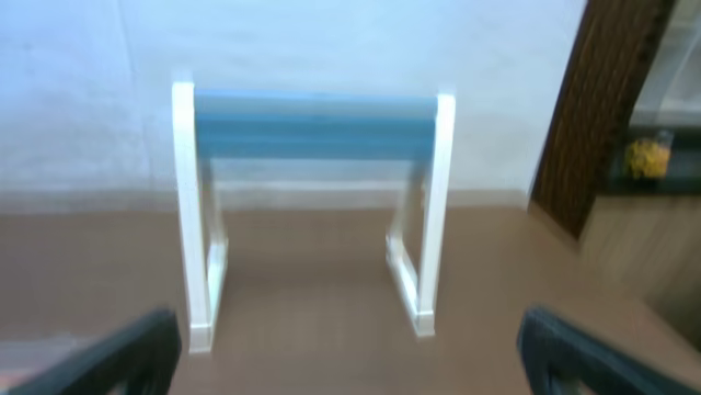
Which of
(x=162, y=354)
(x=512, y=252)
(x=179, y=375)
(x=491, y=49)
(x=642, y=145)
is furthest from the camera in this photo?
(x=642, y=145)

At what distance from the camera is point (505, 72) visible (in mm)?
693

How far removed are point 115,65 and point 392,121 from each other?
0.48m

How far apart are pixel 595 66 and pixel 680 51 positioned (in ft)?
2.28

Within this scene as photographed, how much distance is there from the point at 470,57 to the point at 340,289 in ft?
1.59

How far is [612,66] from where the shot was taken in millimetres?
752

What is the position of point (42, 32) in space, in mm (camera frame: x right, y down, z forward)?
(-464, -255, 541)

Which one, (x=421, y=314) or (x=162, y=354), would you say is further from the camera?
(x=421, y=314)

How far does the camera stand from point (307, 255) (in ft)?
1.89

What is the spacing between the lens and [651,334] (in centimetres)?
49.5

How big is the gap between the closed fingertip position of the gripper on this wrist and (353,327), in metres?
0.39

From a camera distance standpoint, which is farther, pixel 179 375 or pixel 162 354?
pixel 179 375

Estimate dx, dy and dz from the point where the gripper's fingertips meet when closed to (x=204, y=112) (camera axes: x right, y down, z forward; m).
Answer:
(-0.147, -0.120, 0.265)

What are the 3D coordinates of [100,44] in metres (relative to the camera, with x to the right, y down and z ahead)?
(-0.390, -0.245, 0.559)

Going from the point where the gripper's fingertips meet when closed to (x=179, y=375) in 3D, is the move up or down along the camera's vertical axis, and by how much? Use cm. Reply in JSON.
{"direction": "down", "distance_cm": 16.0}

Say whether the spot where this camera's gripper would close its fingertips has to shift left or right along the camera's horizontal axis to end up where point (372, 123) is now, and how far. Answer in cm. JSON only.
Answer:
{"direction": "right", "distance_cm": 2.7}

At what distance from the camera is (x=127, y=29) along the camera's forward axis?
555 mm

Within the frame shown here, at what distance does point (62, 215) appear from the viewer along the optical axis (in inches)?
23.72

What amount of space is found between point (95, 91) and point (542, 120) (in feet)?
2.79

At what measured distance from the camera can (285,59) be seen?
61.6 centimetres

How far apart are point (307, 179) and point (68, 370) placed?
0.68 meters

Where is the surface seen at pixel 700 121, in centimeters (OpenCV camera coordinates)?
(123.1, -27.8, 125.0)

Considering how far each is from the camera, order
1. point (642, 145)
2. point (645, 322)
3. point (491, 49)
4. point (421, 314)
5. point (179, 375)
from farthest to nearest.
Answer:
point (642, 145) > point (491, 49) > point (645, 322) > point (421, 314) > point (179, 375)

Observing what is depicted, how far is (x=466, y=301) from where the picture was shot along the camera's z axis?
51.9 cm

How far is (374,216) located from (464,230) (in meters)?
0.17

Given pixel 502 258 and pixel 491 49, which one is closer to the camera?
pixel 502 258

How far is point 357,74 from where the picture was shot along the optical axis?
64.8 centimetres
